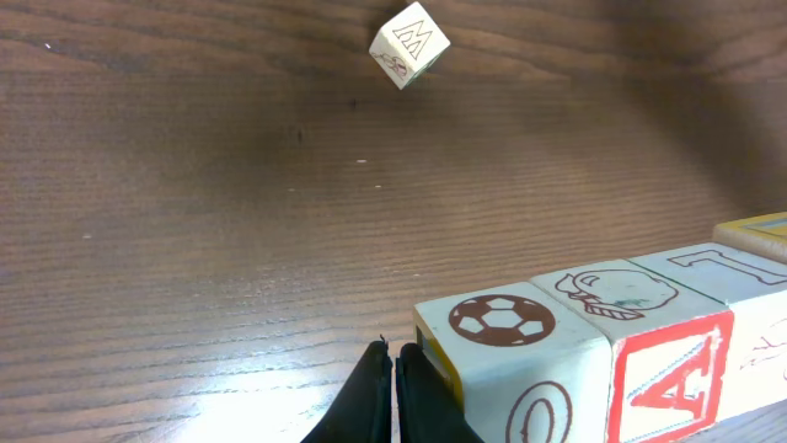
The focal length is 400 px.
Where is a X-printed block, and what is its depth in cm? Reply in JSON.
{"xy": [411, 42], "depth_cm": 21.7}
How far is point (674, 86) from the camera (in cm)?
31.9
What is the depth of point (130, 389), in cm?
19.6
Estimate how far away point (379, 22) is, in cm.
24.6
